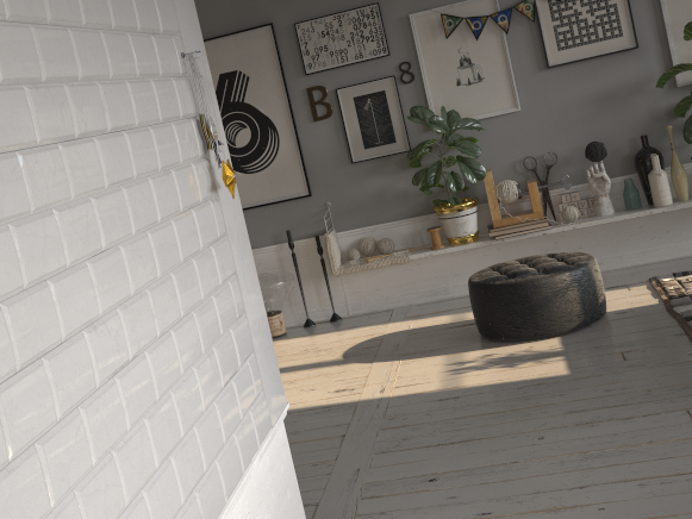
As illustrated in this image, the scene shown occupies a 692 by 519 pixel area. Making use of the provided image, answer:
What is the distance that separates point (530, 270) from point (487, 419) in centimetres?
145

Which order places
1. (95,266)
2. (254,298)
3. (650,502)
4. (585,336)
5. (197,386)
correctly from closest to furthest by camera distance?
(95,266) → (197,386) → (254,298) → (650,502) → (585,336)

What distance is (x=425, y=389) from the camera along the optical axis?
211 inches

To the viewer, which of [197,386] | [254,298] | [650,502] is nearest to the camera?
[197,386]

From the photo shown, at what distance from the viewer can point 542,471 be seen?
4046 millimetres

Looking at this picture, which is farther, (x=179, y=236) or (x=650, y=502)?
(x=650, y=502)

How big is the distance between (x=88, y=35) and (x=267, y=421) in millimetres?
1344

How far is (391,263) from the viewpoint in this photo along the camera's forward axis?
23.3 feet

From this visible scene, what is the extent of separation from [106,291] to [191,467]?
53 cm

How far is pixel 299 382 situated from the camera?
236 inches

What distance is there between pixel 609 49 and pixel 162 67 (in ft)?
15.7

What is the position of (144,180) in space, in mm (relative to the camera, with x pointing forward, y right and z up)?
(2480, -480, 188)

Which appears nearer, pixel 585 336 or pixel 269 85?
pixel 585 336

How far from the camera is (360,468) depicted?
4.46 m

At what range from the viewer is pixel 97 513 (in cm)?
190

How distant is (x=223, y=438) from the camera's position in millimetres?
2715

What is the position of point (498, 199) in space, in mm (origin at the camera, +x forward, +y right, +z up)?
(7001, 990, 397)

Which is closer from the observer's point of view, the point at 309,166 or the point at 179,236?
the point at 179,236

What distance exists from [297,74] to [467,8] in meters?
1.23

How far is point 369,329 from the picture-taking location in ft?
22.8

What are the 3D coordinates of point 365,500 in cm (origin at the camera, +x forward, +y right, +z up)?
(411, 7, -92)

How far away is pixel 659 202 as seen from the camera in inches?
269

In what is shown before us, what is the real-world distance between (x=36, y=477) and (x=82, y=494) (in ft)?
0.57
